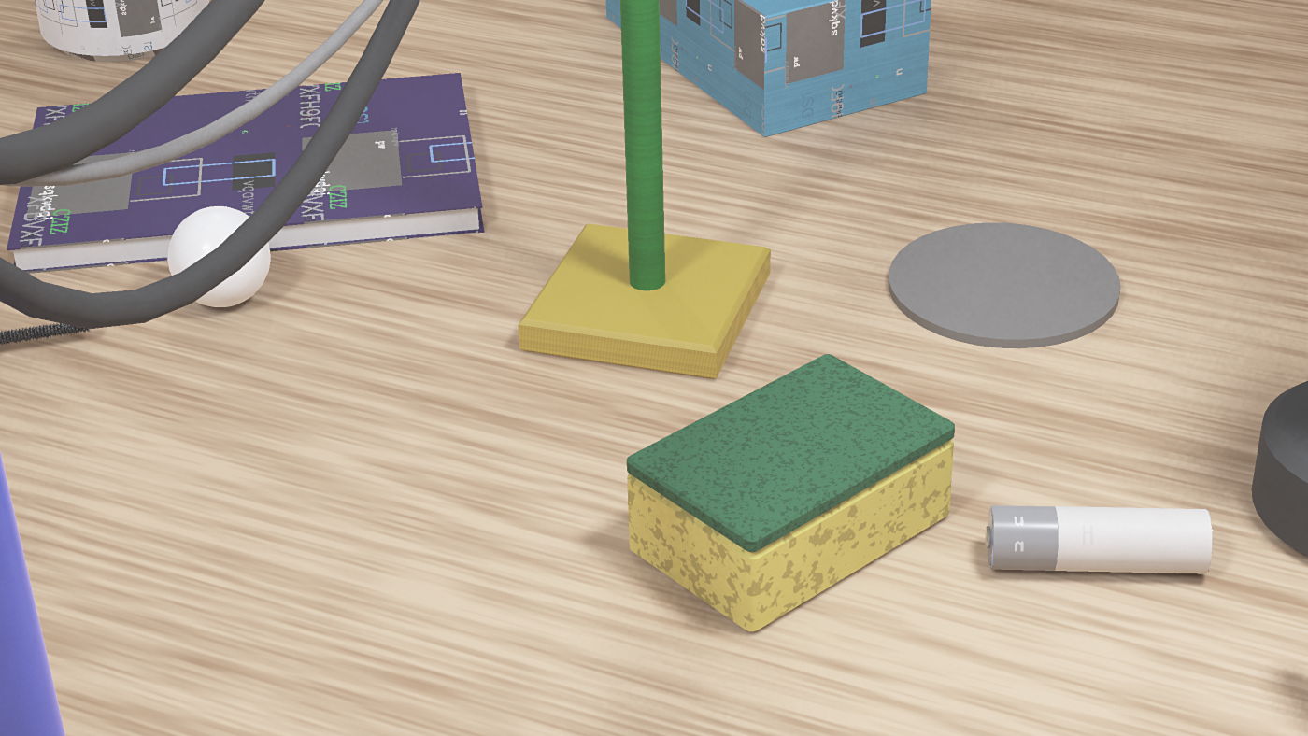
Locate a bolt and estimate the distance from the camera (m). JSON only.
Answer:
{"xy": [38, 332], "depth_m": 0.830}

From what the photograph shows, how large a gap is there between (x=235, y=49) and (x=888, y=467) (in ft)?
1.651

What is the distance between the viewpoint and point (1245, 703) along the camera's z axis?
651 millimetres

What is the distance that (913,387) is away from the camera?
0.799 m

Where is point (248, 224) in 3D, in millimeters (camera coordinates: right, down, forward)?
(-94, -33, 500)

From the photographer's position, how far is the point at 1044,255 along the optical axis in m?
0.871

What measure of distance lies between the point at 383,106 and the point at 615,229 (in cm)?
16.3

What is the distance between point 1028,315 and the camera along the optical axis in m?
0.832

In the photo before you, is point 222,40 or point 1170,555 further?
point 1170,555

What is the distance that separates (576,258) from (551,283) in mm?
21

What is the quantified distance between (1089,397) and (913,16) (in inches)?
10.14

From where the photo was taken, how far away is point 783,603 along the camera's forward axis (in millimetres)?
685

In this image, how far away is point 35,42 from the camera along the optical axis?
1.078 metres

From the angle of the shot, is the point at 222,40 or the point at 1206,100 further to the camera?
the point at 1206,100

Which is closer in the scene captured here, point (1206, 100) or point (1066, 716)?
point (1066, 716)

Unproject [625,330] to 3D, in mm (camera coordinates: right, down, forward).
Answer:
(-11, -14, 809)

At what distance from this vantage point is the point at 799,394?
2.386 feet

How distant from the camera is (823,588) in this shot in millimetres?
697

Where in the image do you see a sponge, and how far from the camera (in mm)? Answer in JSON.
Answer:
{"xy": [789, 489], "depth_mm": 682}
